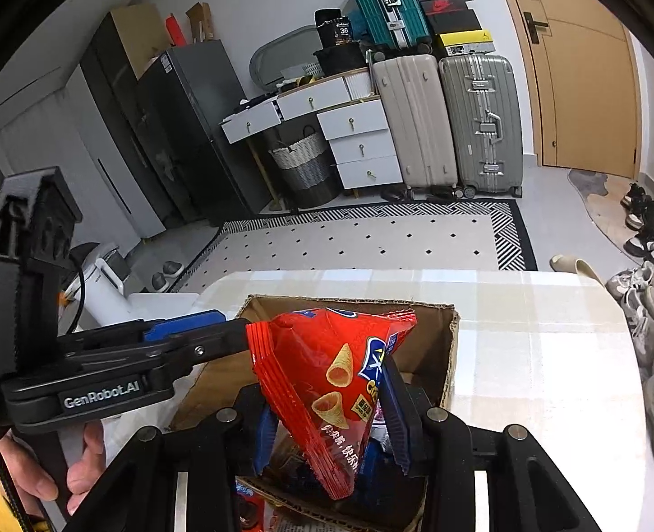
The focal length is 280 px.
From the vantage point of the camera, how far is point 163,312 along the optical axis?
2.471ft

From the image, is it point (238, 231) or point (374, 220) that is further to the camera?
point (238, 231)

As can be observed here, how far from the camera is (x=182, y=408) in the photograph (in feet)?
0.634

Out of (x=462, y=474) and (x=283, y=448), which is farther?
(x=283, y=448)

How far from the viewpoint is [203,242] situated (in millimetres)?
2264

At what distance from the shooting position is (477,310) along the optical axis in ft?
0.995

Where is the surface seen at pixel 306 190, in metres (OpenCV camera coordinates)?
(-0.144, -0.533, 1.908)

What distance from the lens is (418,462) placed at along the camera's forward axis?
0.195 feet

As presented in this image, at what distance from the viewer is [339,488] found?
0.295ft

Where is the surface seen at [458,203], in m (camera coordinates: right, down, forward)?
(0.777, -0.391, 1.495)

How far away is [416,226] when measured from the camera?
1434 mm

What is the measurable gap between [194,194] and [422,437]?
2672 mm

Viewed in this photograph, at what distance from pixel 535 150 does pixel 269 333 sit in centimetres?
249.9

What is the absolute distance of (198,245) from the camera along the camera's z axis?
227.5 centimetres

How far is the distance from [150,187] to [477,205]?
10.072 feet

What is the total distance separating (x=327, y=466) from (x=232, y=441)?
4.7cm

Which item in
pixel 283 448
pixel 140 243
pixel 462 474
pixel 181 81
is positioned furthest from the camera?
pixel 140 243
